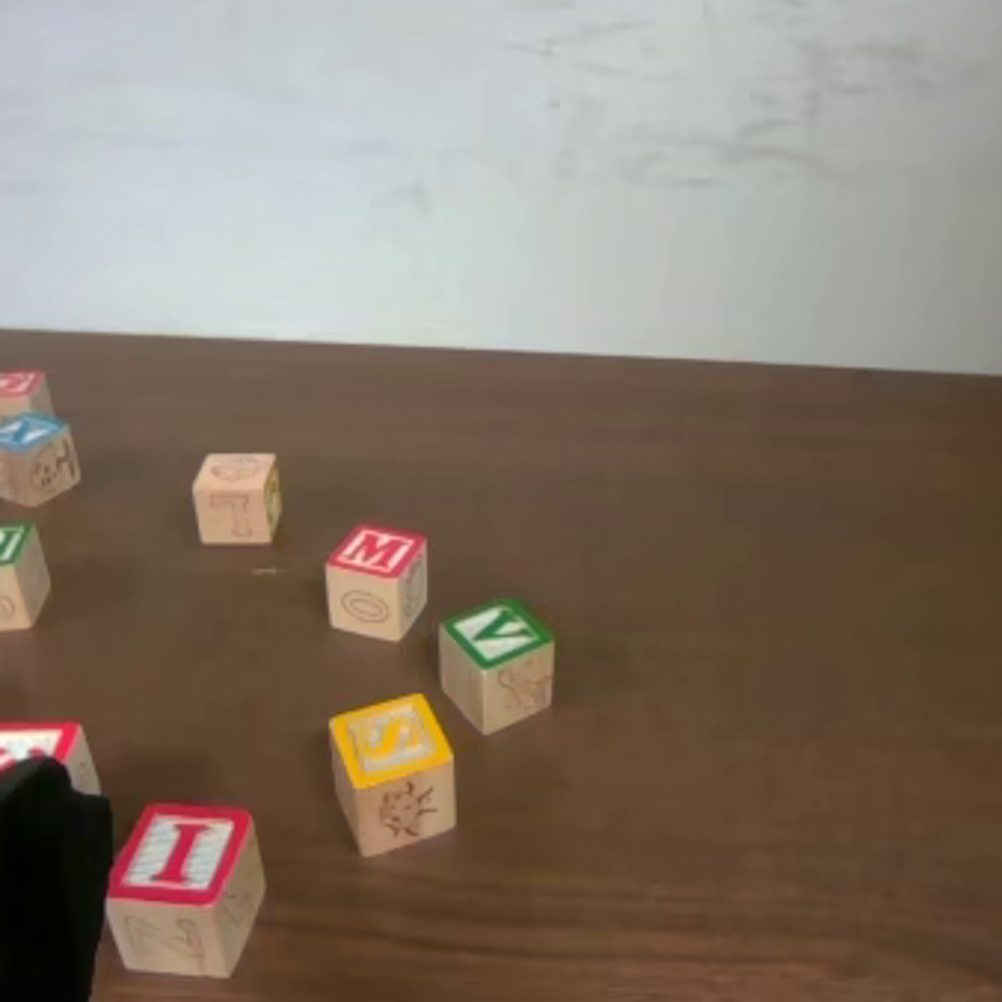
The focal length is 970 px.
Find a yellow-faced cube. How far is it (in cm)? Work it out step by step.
Position in the image: (392, 754)
Edges: (376, 708), (414, 842)
Apparent size = √((414 − 376)² + (842 − 708)²) = 139 px
Actual size ≈ 4.1 cm
Distance = focal length × actual size ÷ apparent size = 970 × 4.1 ÷ 139 = 28.6 cm
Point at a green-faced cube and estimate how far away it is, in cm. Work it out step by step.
Position in the image: (496, 644)
Edges: (474, 610), (523, 718)
Apparent size = √((523 − 474)² + (718 − 610)²) = 119 px
Actual size ≈ 4.1 cm
Distance = focal length × actual size ÷ apparent size = 970 × 4.1 ÷ 119 = 33.4 cm
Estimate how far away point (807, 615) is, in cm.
39.8
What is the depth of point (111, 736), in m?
0.326
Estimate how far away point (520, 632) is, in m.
0.334
